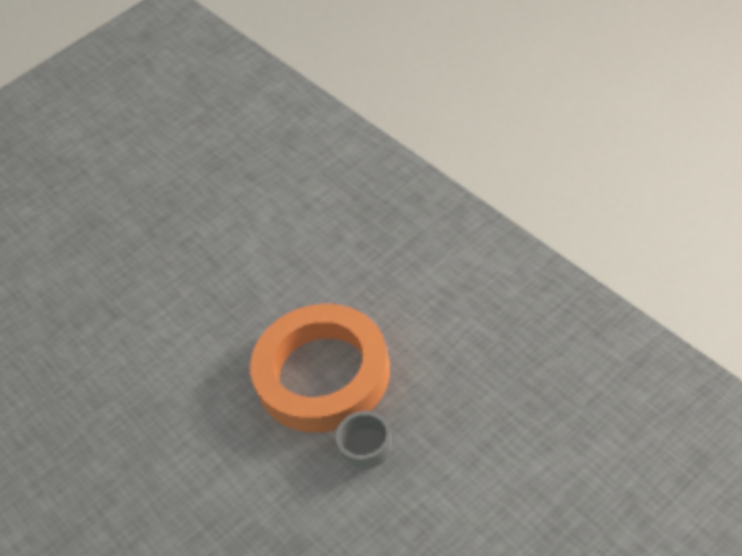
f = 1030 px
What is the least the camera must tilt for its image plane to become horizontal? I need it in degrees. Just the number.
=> 40
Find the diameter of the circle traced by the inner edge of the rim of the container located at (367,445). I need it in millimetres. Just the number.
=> 37
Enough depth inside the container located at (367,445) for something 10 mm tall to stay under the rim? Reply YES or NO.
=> YES
